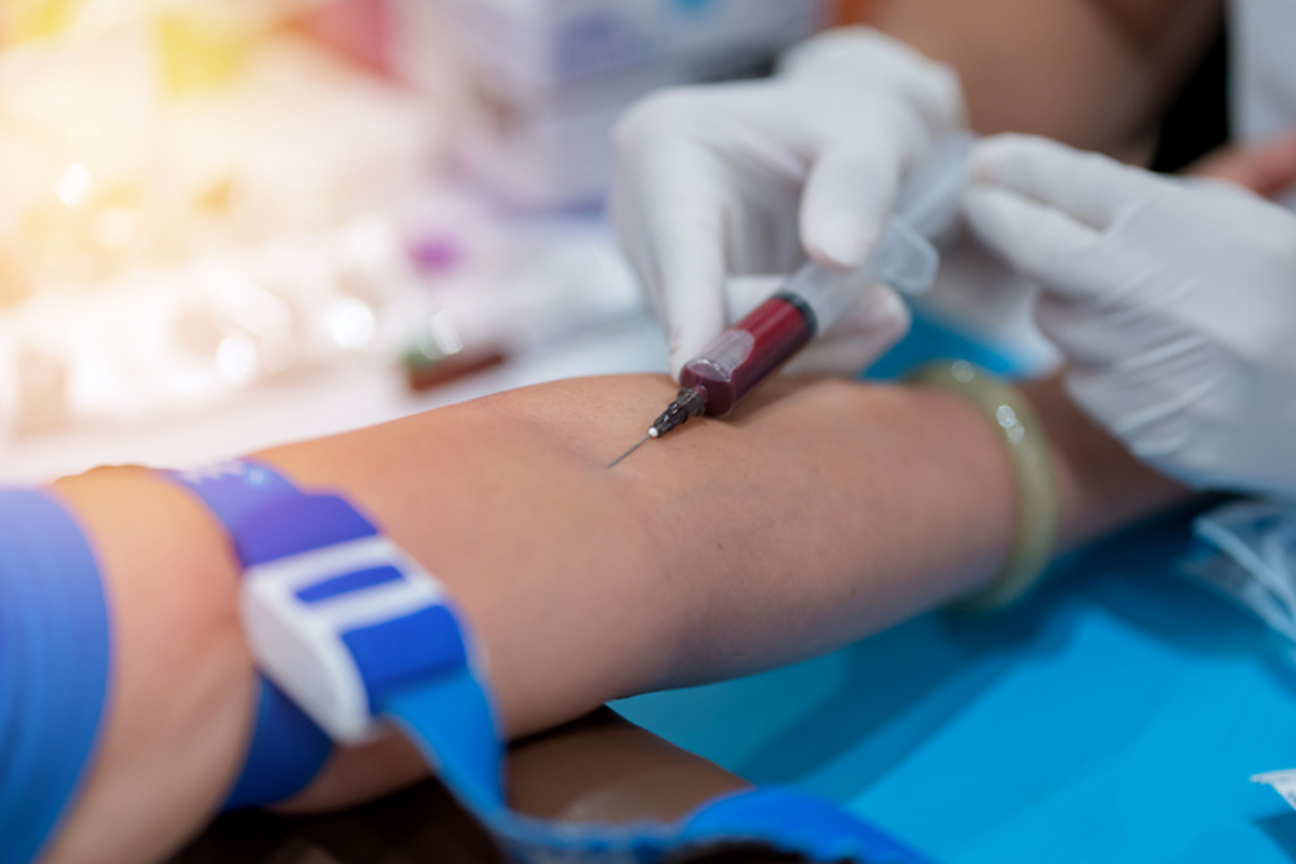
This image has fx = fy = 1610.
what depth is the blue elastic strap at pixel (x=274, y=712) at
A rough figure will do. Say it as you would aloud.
three hundred sixty-one millimetres
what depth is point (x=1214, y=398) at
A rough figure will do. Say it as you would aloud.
four hundred eighty-six millimetres
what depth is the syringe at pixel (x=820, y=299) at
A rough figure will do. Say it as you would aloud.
four hundred seventy-three millimetres
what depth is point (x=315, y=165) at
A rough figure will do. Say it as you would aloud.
six hundred ninety-eight millimetres
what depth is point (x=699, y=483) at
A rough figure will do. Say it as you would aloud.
four hundred twenty-five millimetres
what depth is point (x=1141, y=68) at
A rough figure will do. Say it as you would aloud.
six hundred sixty-five millimetres
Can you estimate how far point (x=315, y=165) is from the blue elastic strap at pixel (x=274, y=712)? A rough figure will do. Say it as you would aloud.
three hundred eighty-six millimetres
